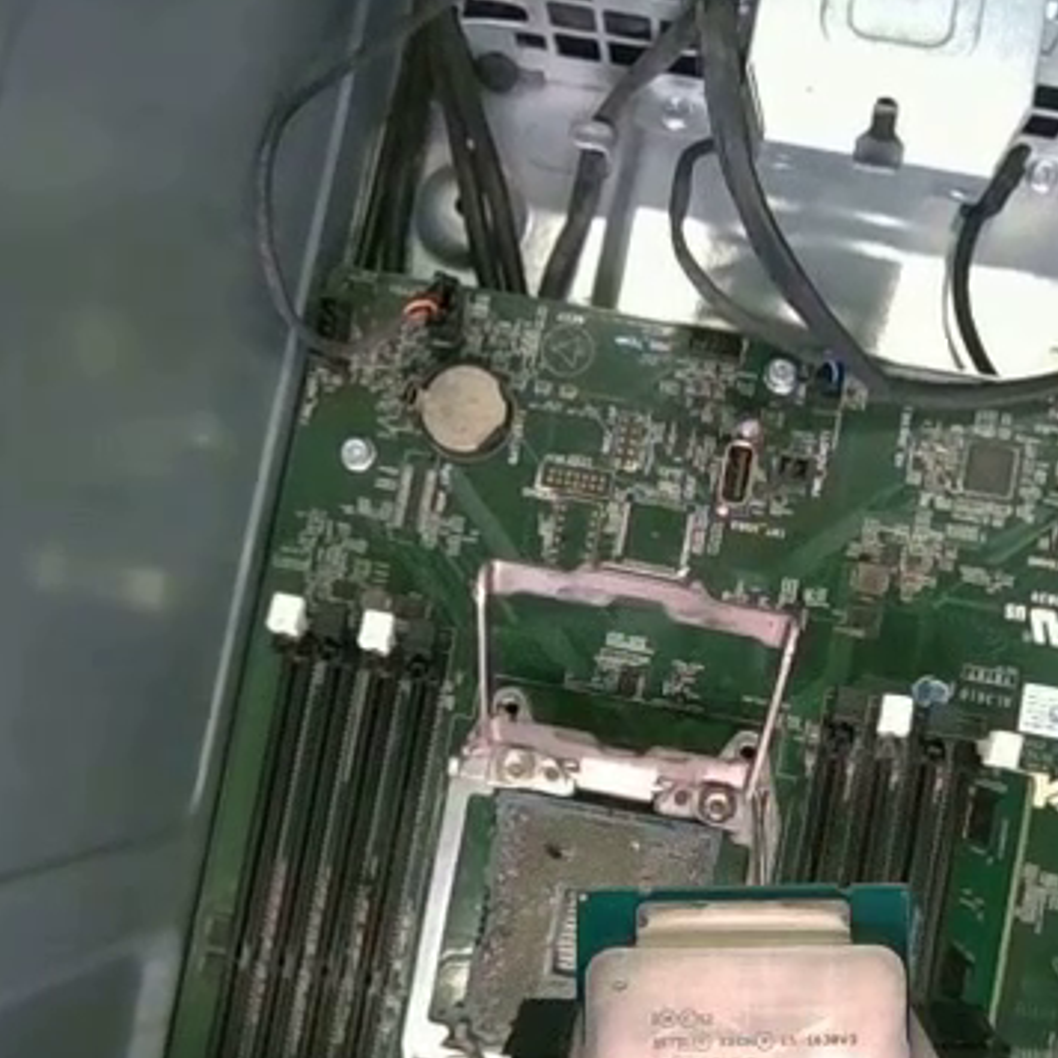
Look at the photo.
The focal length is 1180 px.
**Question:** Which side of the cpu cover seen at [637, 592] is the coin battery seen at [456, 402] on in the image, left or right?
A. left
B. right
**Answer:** A

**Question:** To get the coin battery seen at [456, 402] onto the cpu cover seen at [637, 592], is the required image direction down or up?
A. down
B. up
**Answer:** A

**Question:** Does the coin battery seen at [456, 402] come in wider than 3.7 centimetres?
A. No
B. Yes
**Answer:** A

